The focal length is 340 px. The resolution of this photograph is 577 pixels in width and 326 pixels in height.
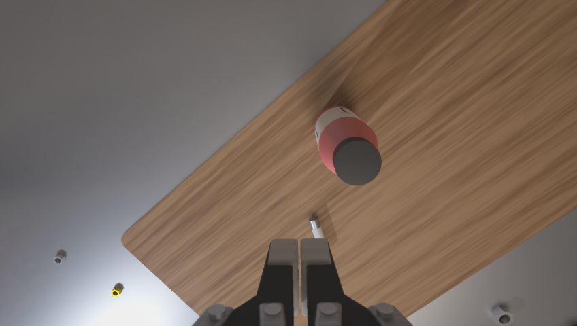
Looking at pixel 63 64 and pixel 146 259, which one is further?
pixel 146 259

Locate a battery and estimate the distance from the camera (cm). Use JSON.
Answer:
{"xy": [316, 227], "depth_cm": 36.8}

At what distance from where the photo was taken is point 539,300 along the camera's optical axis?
39.8 cm

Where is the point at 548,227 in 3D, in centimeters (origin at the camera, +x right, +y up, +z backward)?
(28.3, -7.0, -37.3)

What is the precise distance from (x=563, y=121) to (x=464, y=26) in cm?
14.1

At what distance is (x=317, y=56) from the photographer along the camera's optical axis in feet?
1.088

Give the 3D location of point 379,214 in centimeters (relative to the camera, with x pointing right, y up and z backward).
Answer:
(9.9, -5.6, -37.2)

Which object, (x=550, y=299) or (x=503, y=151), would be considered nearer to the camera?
(x=503, y=151)

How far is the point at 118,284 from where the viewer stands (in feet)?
1.343

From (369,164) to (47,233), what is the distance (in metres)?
0.380

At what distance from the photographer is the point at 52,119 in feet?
1.170

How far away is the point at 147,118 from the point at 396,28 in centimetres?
26.1

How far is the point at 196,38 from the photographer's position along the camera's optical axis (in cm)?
33.0

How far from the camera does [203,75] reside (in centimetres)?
34.0

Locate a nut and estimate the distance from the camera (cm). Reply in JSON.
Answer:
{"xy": [115, 293], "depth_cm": 41.0}

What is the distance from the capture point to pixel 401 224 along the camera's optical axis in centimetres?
37.5

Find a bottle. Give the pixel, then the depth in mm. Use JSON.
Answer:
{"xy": [348, 145], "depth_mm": 215}

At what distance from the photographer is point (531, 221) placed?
370 millimetres

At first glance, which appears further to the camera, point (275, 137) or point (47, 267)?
point (47, 267)

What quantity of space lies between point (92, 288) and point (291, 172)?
0.923 ft
